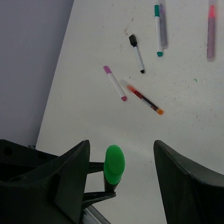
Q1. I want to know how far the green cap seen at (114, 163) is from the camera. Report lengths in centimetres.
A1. Close to 14.9 cm.

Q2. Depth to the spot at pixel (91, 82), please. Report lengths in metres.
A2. Roughly 0.544 m from the viewpoint.

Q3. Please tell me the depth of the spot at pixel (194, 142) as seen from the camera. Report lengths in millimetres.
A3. It's roughly 328 mm from the lens.

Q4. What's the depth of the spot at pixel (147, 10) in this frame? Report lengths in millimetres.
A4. I'd say 437 mm.

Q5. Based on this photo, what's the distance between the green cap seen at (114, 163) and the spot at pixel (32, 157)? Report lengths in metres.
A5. Roughly 0.084 m.

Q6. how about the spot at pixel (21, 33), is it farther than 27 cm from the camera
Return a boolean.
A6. true

